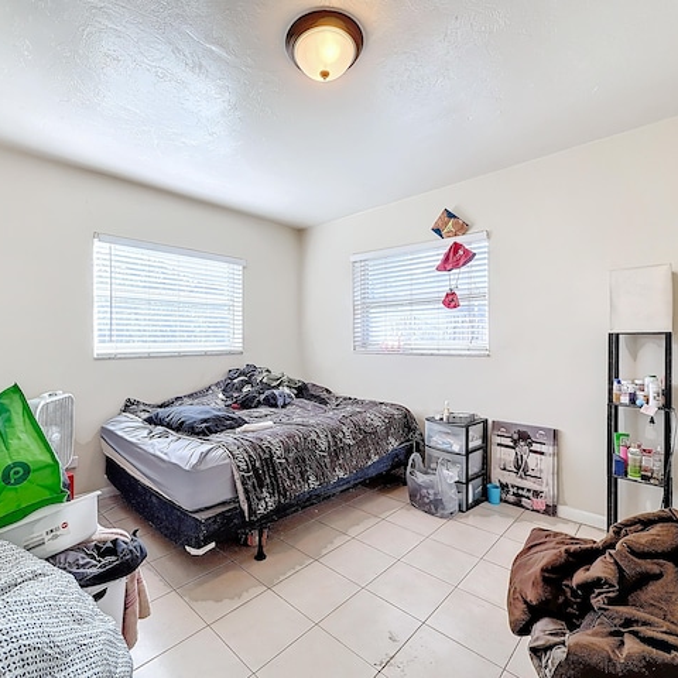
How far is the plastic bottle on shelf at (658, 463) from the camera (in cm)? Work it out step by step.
Endpoints: (658, 447), (657, 484)
Real size: about 21.1 cm
Apparent size = sqrt((658 - 657)^2 + (484 - 447)^2) = 37 px
Focal length: about 380 px
Distance = focal length * real size / apparent size = 380 * 21.1 / 37 = 216.7 cm
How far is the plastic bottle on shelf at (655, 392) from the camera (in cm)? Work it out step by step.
Endpoints: (655, 377), (656, 407)
Real size: about 16.3 cm
Apparent size = sqrt((656 - 655)^2 + (407 - 377)^2) = 30 px
Distance = focal length * real size / apparent size = 380 * 16.3 / 30 = 206.5 cm
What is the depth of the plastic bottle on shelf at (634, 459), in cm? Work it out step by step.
Endpoints: (634, 442), (634, 479)
Real size: about 21.1 cm
Apparent size = 479 - 442 = 37 px
Distance = focal length * real size / apparent size = 380 * 21.1 / 37 = 216.7 cm
